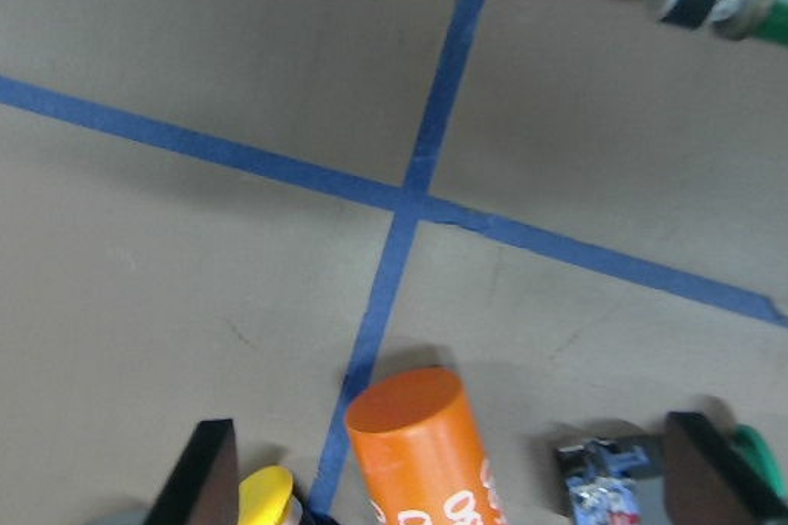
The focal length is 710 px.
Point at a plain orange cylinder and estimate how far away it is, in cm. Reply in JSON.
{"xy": [424, 461], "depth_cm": 24.4}
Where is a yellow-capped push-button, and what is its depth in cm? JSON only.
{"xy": [263, 504], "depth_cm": 26.6}
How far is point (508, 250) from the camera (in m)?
0.263
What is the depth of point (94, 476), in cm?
27.7
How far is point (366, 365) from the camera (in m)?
0.270
